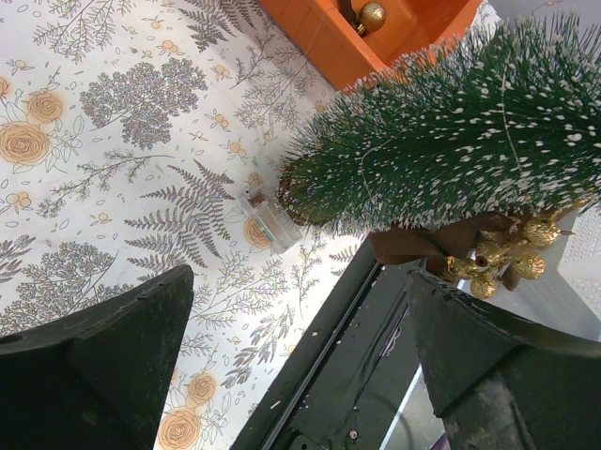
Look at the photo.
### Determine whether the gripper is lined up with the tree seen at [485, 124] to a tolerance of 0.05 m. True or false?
false

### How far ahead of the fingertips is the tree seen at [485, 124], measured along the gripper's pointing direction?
~0.040 m

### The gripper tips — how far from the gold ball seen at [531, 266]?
~0.119 m

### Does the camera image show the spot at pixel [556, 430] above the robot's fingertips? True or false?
false

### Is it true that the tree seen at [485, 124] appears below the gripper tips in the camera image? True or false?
false

